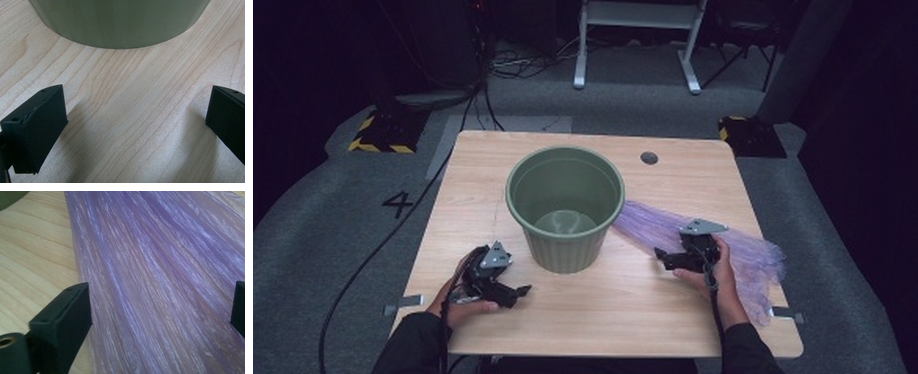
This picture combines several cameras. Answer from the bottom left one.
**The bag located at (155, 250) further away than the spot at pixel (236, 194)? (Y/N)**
N.

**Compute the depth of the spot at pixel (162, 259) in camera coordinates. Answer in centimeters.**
I'd say 13.2 cm.

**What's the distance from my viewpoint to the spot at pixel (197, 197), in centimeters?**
Roughly 16.2 cm from the viewpoint.

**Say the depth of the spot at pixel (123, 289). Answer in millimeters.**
Approximately 123 mm.

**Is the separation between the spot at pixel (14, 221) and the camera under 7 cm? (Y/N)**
N.

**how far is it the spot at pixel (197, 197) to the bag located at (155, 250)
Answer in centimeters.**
roughly 7.3 cm

